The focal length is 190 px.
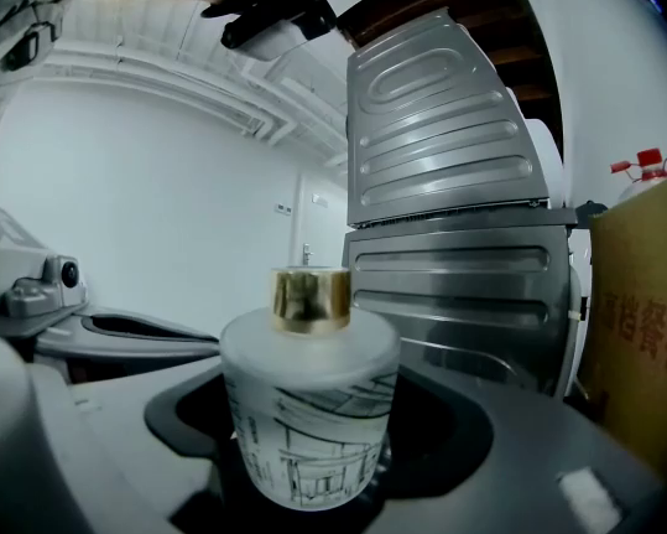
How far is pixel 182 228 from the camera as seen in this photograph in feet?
4.028

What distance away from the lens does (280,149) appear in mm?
1896

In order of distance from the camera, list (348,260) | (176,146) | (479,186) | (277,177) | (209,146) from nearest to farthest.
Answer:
1. (479,186)
2. (348,260)
3. (176,146)
4. (209,146)
5. (277,177)

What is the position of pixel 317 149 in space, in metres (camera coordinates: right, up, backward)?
(-0.185, 1.536, -2.202)

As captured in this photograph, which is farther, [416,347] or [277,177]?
[277,177]

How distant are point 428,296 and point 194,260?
5.416ft

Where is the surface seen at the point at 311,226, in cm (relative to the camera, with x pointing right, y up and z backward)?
(-26.8, 50.2, -224.5)

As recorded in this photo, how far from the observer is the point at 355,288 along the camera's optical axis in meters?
0.479

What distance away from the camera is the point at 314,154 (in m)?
2.242

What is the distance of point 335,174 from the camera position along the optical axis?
258.4 centimetres

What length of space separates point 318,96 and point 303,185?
1013mm

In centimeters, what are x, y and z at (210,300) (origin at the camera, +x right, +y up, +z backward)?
(-106.1, -29.4, -141.2)

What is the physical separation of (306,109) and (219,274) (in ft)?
5.526

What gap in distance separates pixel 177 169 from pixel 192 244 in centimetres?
66.9

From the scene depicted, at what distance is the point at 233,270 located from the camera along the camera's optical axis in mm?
1563

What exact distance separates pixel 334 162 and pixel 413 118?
2163mm

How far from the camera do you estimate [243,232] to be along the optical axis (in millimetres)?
1630

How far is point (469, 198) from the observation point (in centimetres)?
31.5

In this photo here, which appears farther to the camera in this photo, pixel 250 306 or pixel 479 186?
pixel 250 306

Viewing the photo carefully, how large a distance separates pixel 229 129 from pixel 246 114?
0.229 metres

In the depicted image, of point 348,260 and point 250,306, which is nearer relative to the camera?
point 348,260

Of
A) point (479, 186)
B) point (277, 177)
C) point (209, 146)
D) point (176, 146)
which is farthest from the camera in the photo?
point (277, 177)

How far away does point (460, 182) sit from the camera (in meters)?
0.326
